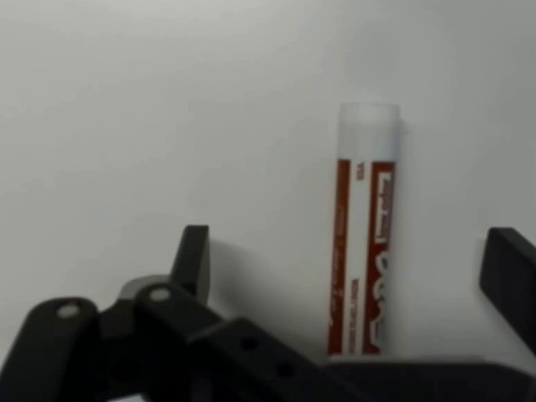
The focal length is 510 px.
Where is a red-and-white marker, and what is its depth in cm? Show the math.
Position in the image: (369, 120)
Endpoints: (334, 228), (390, 231)
Span in the image = sqrt((390 - 334)^2 + (231 - 228)^2) = 56 px
Actual span: about 1.7 cm
Depth = focal length * actual span / span in the image = 510 * 1.7 / 56 = 15.5 cm
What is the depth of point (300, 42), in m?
0.16
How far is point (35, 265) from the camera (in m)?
0.17
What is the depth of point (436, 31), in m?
0.16
